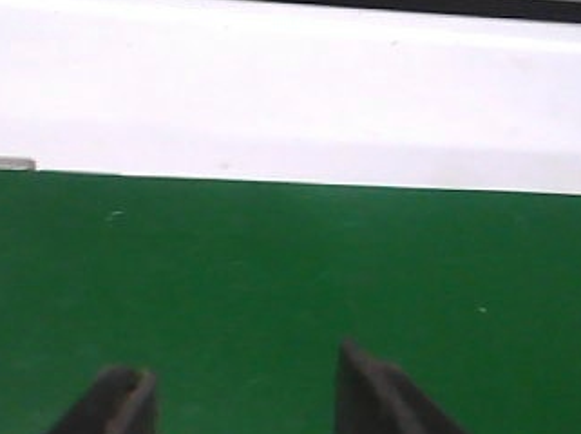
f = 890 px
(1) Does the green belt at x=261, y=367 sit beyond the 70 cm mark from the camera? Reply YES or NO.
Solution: NO.
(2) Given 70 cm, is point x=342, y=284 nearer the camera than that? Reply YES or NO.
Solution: YES.
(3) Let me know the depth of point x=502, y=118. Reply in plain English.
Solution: From the viewpoint of this photo, point x=502, y=118 is 48.6 cm away.
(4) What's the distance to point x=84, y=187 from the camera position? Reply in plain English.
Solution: In camera coordinates, point x=84, y=187 has a depth of 33.1 cm.
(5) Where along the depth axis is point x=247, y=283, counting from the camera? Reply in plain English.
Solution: The camera sees point x=247, y=283 at a depth of 32.5 cm.
